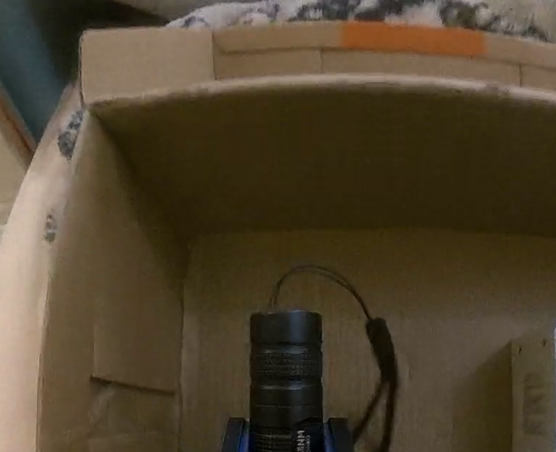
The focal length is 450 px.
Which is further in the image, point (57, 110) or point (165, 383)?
point (57, 110)

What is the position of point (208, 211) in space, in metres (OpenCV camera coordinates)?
(-0.031, -0.007, 0.200)

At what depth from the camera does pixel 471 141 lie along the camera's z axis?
0.461 ft

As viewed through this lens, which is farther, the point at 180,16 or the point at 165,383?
the point at 180,16

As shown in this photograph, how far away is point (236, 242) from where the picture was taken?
21.9 centimetres

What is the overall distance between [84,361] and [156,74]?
12.9 centimetres

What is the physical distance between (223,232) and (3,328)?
0.180 m

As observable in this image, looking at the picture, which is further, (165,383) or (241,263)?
(241,263)

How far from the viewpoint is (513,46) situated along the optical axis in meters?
0.270

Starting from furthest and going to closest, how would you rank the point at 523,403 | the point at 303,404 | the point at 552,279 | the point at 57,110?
the point at 57,110, the point at 552,279, the point at 523,403, the point at 303,404

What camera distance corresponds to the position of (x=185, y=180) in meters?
0.174

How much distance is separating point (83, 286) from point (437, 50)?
10.52 inches

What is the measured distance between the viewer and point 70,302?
116mm

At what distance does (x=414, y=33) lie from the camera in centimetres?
27.9

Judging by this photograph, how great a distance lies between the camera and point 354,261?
0.688 feet

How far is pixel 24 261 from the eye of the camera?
300mm

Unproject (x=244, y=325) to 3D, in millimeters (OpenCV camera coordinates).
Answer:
(-16, 46, 204)

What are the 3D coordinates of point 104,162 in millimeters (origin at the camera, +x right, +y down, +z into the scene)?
(-56, -22, 138)

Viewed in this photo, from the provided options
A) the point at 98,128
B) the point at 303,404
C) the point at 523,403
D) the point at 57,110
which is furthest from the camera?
the point at 57,110

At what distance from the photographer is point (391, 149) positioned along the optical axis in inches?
5.89

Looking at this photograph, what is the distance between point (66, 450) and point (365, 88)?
0.133 meters

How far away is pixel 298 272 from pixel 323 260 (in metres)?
0.013

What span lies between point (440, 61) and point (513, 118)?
0.178m
